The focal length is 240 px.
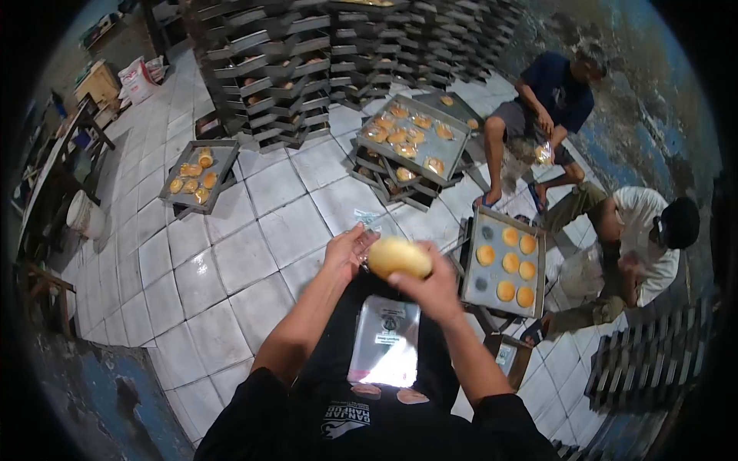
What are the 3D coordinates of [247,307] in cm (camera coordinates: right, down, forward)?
(-54.6, 34.2, 93.0)

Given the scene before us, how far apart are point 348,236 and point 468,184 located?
1075 mm

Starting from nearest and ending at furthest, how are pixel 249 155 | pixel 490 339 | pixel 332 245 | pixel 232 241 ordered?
1. pixel 332 245
2. pixel 490 339
3. pixel 232 241
4. pixel 249 155

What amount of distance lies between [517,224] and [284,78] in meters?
1.372

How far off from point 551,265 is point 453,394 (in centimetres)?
120.5

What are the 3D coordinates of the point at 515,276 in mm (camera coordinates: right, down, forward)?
(691, 210, 939)

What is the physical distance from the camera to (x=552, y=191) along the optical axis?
1284 millimetres

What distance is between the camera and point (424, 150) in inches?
40.65

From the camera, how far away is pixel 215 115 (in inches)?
50.49

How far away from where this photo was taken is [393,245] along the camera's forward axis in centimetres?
32.4

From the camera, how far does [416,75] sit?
1580 mm

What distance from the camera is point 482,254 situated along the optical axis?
3.203 feet

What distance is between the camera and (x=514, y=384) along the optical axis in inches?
29.02

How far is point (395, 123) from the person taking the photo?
3.566 ft

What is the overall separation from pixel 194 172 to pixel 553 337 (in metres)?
2.292

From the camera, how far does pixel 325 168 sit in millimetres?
1264

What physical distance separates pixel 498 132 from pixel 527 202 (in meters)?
0.633

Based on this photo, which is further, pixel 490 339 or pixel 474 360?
pixel 490 339

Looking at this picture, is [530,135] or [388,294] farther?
[530,135]

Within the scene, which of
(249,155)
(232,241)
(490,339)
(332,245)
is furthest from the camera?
(249,155)

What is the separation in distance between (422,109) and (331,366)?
1.326 metres

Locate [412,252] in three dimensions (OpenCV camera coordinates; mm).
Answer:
(60, 29, 319)

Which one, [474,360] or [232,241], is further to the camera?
[232,241]
